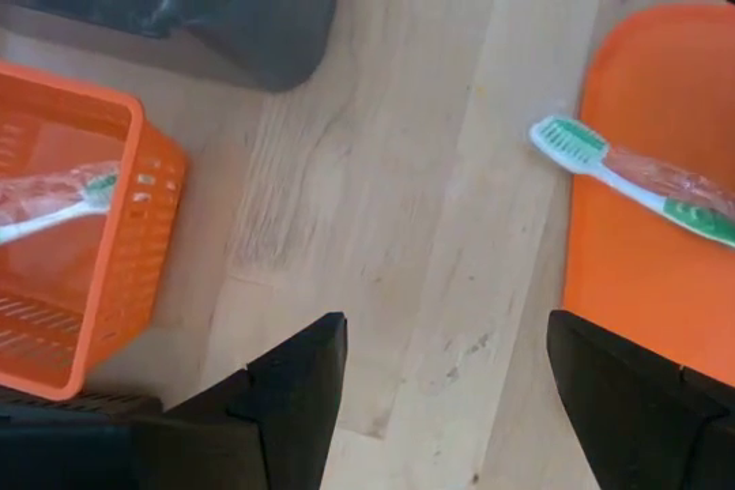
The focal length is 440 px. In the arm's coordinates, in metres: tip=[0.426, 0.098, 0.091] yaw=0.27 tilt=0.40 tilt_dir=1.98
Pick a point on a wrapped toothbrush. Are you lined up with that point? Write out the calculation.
Wrapped toothbrush: pixel (33, 211)
Going straight down, the gripper lands at: (438, 301)
Gap right in the picture ≈ -0.171 m
Gap up in the picture ≈ 0.039 m
Picture right, in the arm's axes = (cos(yaw), sin(yaw)) = (cos(0.27), sin(0.27)) = (0.964, 0.267)
Picture up, in the arm's axes = (-sin(yaw), cos(yaw)) = (-0.267, 0.964)
Move = gap right * picture right + gap up * picture up = -0.171 * (0.964, 0.267) + 0.039 * (-0.267, 0.964) = (-0.175, -0.008) m
Goal = tip + move = (0.426, 0.098) + (-0.175, -0.008) = (0.251, 0.090) m
Distance to move = sqrt((-0.175)^2 + (-0.008)^2) = 0.175 m
Lined up (within 0.02 m)? 0.175 >= 0.02, so no
